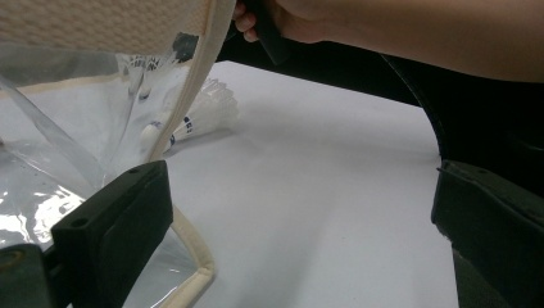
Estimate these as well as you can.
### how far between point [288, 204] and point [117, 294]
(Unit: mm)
181

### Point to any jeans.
Not in the image.

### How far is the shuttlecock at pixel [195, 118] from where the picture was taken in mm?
295

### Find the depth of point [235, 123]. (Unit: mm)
362

